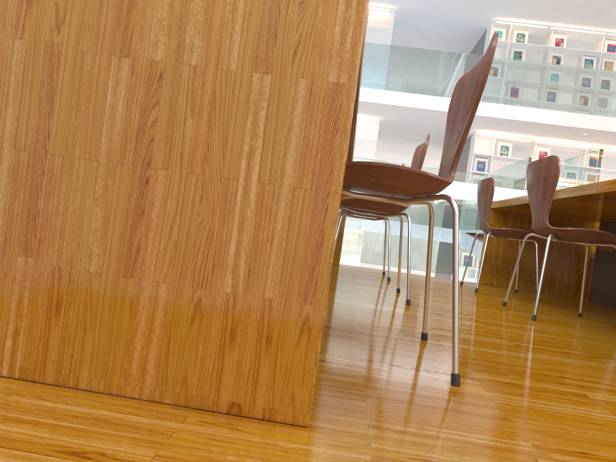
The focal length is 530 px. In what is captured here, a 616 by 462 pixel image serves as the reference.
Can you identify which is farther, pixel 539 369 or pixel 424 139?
pixel 424 139

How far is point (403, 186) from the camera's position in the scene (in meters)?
1.08

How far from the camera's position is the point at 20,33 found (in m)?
0.73

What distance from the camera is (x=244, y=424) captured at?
685mm

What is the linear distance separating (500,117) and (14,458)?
8.81m

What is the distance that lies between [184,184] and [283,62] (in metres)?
0.21

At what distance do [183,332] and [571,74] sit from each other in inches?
364

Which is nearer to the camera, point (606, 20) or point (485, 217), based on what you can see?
point (485, 217)

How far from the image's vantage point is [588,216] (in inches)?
135

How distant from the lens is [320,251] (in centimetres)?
70

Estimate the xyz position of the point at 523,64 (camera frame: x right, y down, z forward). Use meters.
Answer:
(3.44, -2.65, 8.50)

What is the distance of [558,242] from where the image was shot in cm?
387

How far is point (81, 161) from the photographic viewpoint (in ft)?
2.37

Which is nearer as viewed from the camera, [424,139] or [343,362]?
[343,362]

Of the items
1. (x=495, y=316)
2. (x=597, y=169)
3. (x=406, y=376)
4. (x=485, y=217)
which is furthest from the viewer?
(x=597, y=169)

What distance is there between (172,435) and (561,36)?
10.8 m

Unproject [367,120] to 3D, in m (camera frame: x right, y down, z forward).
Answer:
(1.08, -1.99, 9.62)

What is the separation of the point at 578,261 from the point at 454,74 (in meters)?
5.47

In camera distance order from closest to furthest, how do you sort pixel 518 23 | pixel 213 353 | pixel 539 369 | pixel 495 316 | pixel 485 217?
pixel 213 353 → pixel 539 369 → pixel 495 316 → pixel 485 217 → pixel 518 23

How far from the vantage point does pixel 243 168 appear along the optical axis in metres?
0.70

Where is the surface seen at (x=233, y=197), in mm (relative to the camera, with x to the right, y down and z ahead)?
(-99, -45, 707)

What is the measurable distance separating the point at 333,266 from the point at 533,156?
7.29 metres

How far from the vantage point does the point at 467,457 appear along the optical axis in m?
0.68
